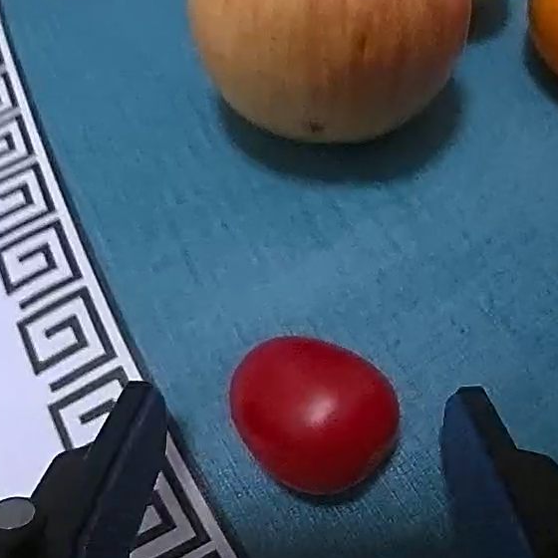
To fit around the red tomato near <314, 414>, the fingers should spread 3.6 cm.
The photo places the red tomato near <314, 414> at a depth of 11.2 cm.
